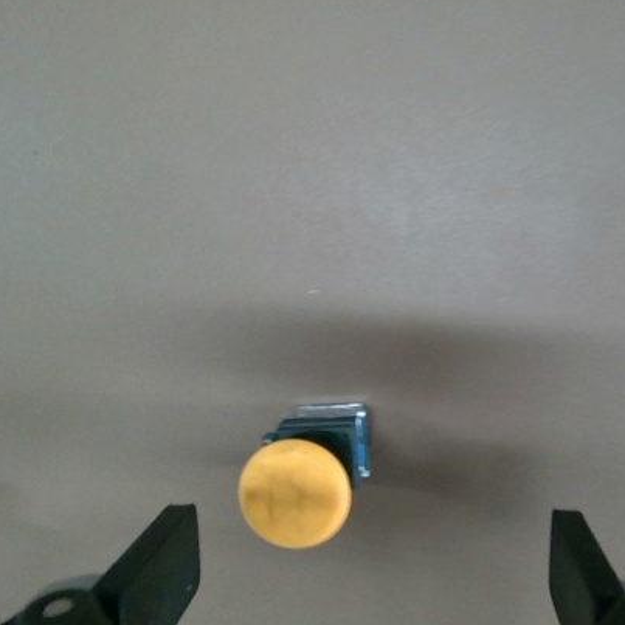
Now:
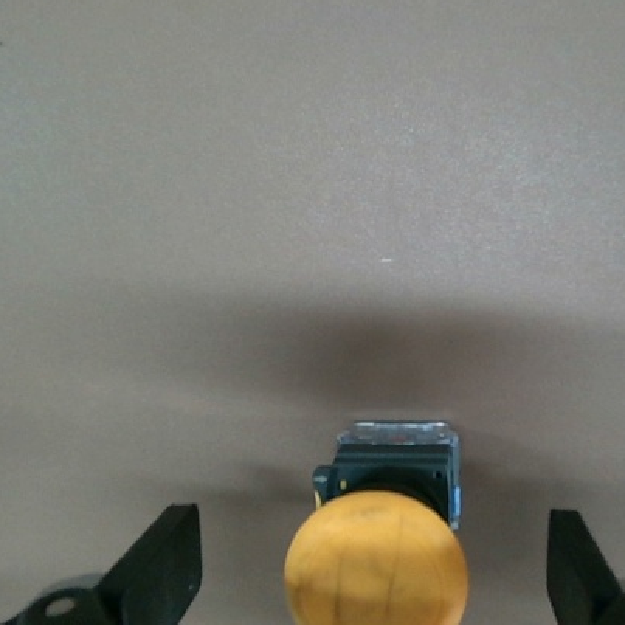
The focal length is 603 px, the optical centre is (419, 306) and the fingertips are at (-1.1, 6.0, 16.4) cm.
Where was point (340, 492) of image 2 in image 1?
[272, 442]
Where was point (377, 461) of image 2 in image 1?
[305, 428]
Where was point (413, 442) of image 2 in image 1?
[333, 416]
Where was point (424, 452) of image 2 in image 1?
[337, 421]
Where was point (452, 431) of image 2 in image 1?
[363, 408]
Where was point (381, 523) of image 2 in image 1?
[293, 457]
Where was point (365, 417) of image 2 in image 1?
[306, 403]
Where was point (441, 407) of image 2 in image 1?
[364, 392]
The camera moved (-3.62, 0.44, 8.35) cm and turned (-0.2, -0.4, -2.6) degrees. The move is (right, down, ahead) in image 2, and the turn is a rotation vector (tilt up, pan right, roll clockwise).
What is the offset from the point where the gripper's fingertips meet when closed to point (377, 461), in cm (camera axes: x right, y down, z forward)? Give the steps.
In image 1: (305, 428)
Lens distortion: small
Without the rotation = (305, 428) rotated by (0.2, 0.4, 2.6) degrees = (304, 420)
Shift in x = 304 − 377 = -73 px
Pixels from centre = 304 − 419 = -115 px
Depth = (focal length × move right − pixels from centre × move ahead) ÷ shift = (603 × (-3.62) − (-115) × 8.35) ÷ (-73) = (-2182.86 − (-960.25)) ÷ (-73) = -1222.61 ÷ (-73) = 16.7 cm
Right of the camera = (x − centre x) × depth ÷ focal length = (377 − 419) × 16.7 ÷ 603 = -1.2 cm
Down from the camera = (y − centre y) × depth ÷ focal length = (461 − 306) × 16.7 ÷ 603 = 4.3 cm
From the fingertips = (right, down, depth) − fingertips = (-1.2, 4.3, 16.7) − (-1.1, 6.0, 16.4) = (-0.1, -1.7, 0.3) cm
Is that point where the fingertips would close? maybe
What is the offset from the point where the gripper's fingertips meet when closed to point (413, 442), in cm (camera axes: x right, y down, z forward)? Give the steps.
In image 1: (333, 416)
Lens distortion: small
Without the rotation = (333, 416) rotated by (0.2, 0.4, 2.6) degrees = (332, 410)
Shift in x = 332 − 413 = -81 px
Pixels from centre = 332 − 419 = -87 px
Depth = (focal length × move right − pixels from centre × move ahead) ÷ shift = (603 × (-3.62) − (-87) × 8.35) ÷ (-81) = (-2182.86 − (-726.45)) ÷ (-81) = -1456.41 ÷ (-81) = 18.0 cm
Right of the camera = (x − centre x) × depth ÷ focal length = (413 − 419) × 18.0 ÷ 603 = -0.2 cm
Down from the camera = (y − centre y) × depth ÷ focal length = (442 − 306) × 18.0 ÷ 603 = 4.1 cm
From the fingertips = (right, down, depth) − fingertips = (-0.2, 4.1, 18.0) − (-1.1, 6.0, 16.4) = (0.9, -1.9, 1.6) cm
Is that point where the fingertips would close? no
